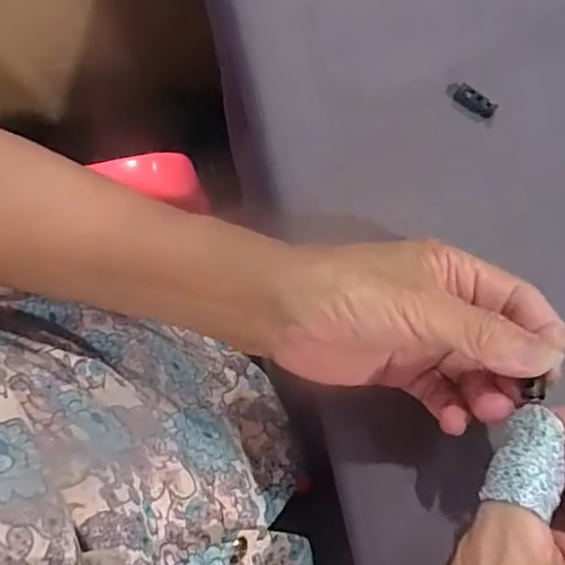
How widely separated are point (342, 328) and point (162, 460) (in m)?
0.12

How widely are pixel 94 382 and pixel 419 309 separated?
17.2 cm

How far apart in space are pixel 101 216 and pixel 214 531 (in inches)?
6.26

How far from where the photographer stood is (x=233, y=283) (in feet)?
0.83

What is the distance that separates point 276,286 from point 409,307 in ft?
0.18

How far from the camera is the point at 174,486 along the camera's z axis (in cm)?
29.0

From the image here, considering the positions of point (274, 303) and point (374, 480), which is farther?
point (374, 480)

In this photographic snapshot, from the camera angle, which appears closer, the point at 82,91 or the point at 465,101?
the point at 465,101

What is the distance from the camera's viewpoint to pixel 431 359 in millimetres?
284

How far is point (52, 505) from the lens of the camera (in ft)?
0.69

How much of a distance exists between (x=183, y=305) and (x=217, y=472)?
9.7 centimetres

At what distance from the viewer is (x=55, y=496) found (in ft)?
0.70

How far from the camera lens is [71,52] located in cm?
69.9

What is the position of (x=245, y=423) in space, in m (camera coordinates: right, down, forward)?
(-0.022, 0.084, 0.357)

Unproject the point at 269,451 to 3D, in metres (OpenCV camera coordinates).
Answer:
(-0.008, 0.098, 0.348)

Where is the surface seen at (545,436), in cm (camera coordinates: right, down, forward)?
(9.9, 5.8, 22.4)

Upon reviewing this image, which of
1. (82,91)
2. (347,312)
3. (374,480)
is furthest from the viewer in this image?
(82,91)

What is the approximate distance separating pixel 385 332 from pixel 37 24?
587 millimetres

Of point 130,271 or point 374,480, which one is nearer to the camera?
point 130,271

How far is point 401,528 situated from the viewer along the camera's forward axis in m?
0.30

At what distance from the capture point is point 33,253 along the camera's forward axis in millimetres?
281

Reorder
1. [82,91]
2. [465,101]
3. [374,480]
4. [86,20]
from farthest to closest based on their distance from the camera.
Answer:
1. [82,91]
2. [86,20]
3. [465,101]
4. [374,480]

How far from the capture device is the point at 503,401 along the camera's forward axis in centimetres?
24.6
